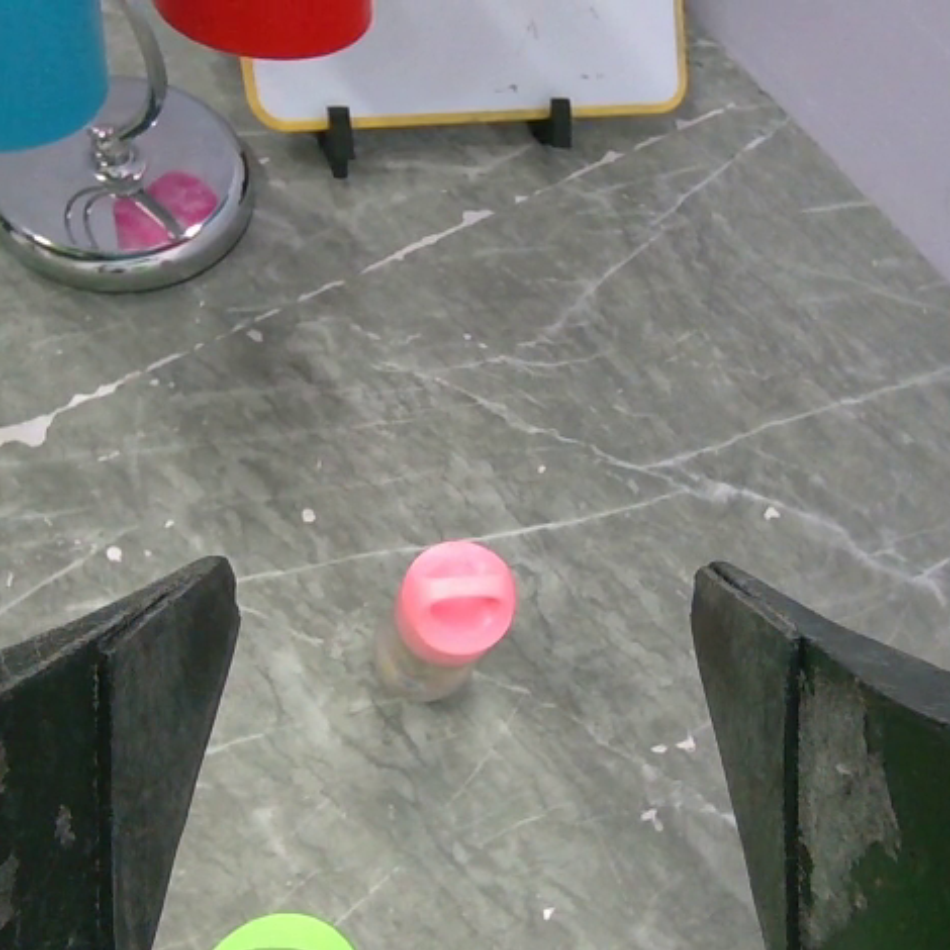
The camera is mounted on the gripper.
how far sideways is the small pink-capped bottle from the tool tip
left 11 millimetres
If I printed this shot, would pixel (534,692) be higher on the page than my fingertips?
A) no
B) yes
A
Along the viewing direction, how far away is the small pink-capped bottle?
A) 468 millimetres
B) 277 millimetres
B
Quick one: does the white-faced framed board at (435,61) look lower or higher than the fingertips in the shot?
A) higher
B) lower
A
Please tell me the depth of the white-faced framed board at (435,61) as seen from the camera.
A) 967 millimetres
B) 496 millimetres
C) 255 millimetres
B
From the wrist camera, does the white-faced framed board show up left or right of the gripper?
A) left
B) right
A
